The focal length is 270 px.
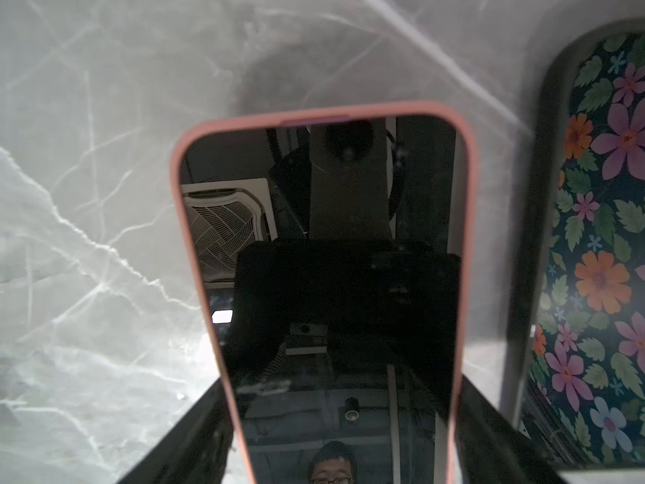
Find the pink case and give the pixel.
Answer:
(311, 111)

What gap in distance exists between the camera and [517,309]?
9.4cm

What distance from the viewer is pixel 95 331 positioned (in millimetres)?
115

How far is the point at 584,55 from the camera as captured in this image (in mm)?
66

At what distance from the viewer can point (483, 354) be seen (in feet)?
0.343

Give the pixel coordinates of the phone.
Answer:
(323, 259)

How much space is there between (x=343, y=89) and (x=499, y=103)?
4.8 centimetres

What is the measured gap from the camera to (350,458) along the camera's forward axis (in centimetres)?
9.2

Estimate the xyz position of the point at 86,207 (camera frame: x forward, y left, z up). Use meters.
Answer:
(0.099, 0.082, 0.011)

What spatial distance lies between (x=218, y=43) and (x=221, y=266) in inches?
2.44

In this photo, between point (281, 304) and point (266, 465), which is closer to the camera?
point (281, 304)

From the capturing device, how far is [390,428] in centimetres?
8.6

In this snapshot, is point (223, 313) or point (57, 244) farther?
point (57, 244)

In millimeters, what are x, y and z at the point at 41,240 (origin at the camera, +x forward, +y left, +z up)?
(104, 101, 1)

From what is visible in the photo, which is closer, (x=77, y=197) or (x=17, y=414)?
(x=77, y=197)

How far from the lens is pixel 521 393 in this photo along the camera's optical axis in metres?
0.097

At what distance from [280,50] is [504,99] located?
0.227 ft

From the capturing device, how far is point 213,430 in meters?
0.083

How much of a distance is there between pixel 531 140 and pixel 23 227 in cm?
17.5
